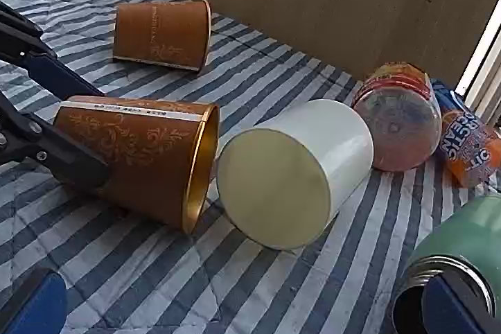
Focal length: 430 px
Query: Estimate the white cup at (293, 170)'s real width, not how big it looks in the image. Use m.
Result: 0.065 meters
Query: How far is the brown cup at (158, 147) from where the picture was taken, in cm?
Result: 20.1 centimeters
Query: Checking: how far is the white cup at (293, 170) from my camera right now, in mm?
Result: 220 millimeters
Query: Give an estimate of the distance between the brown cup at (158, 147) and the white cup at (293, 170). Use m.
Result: 0.070 meters
